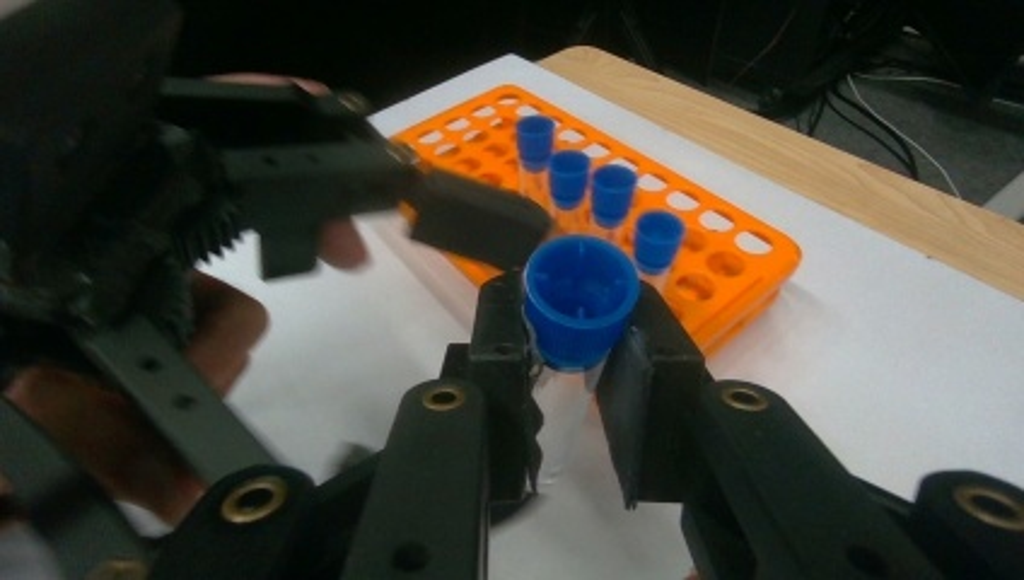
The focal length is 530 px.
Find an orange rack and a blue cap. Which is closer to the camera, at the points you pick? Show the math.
Orange rack: pixel (737, 259), depth ≈ 25.6 cm
Blue cap: pixel (660, 233), depth ≈ 17.5 cm
Compare the depths: 17.5 < 25.6
Answer: blue cap
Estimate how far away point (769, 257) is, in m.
0.25
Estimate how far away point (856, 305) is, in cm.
28.8
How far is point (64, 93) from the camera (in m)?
0.09
